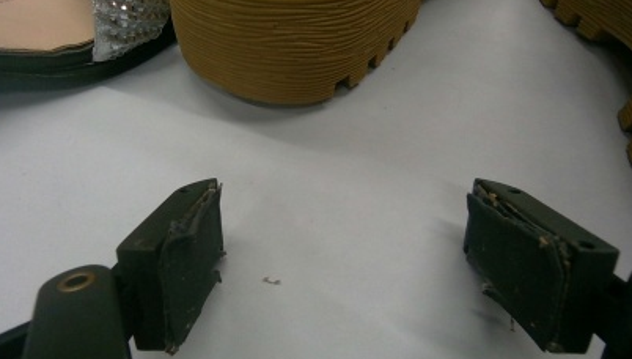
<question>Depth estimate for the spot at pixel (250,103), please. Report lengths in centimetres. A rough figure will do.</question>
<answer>Depth: 14 centimetres.</answer>
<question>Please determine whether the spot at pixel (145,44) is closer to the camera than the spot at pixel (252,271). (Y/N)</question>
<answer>N</answer>
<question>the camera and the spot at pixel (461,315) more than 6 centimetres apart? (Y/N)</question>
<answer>Y</answer>
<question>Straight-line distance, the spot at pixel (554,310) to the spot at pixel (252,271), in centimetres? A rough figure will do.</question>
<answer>That's roughly 7 centimetres.</answer>
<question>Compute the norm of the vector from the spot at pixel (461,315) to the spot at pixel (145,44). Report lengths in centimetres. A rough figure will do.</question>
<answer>17 centimetres</answer>
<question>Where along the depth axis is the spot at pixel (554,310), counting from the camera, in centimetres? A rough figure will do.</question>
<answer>Looks like 6 centimetres.</answer>
